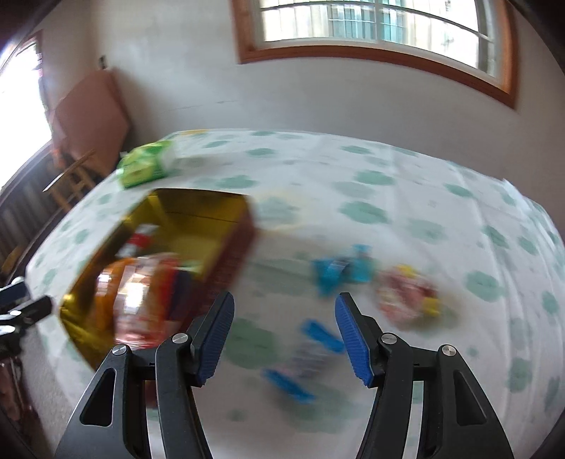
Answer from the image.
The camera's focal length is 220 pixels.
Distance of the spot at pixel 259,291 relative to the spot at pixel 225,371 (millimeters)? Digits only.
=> 87
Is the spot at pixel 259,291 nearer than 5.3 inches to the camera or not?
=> No
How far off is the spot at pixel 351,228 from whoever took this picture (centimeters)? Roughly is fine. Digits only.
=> 26
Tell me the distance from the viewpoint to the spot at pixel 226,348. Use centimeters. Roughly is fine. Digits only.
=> 17
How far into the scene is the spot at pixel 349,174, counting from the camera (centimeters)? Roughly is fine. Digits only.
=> 35
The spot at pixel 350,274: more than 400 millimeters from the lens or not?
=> No
